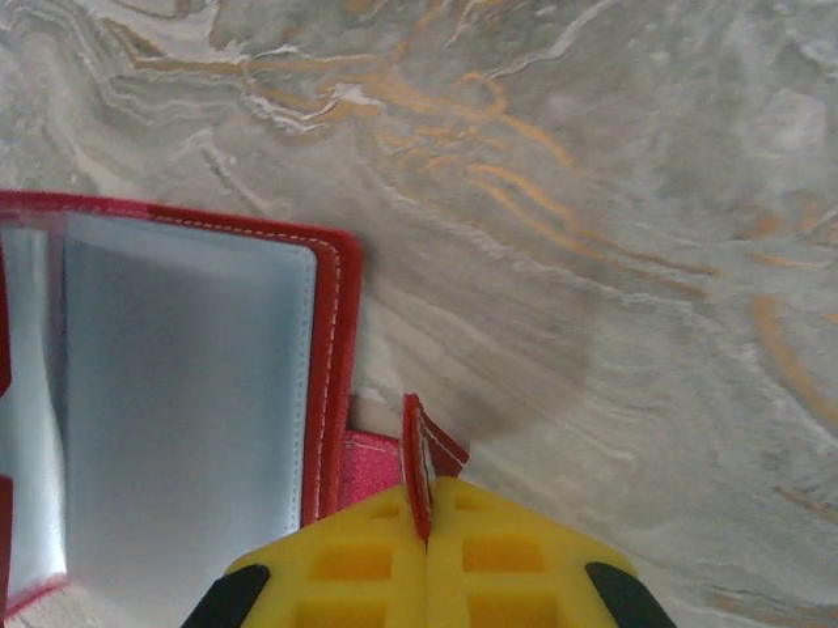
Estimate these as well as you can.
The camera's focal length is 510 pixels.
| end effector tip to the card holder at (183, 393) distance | 57 millimeters. |
